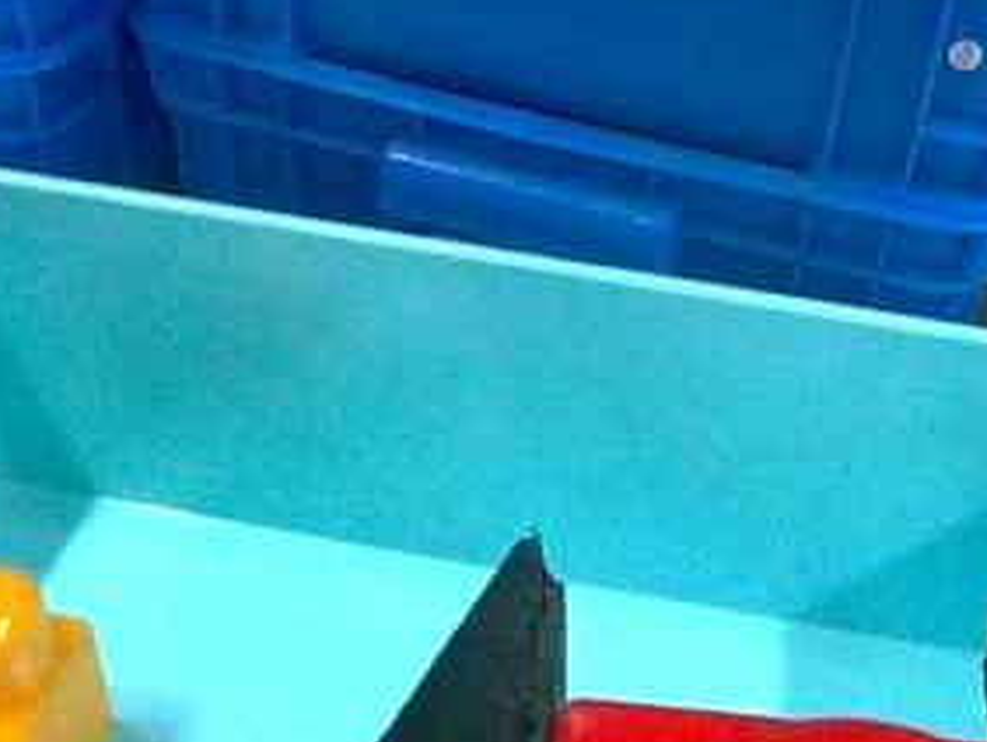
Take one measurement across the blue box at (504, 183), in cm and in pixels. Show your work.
Actual size ≈ 29.4 cm
Edge pixels: (162, 102), (982, 297)
Size in the image = sqrt((982 - 162)^2 + (297 - 102)^2) = 843 px
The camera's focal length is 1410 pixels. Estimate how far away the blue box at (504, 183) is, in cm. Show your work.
Distance = focal length * actual size / size in the image = 1410 * 29.4 / 843 = 49.2 cm
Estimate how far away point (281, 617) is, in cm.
35.1
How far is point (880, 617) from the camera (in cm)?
35.8
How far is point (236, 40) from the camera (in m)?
0.479
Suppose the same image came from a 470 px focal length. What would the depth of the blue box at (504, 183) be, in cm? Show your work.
Distance = focal length * actual size / size in the image = 470 * 29.4 / 843 = 16.4 cm
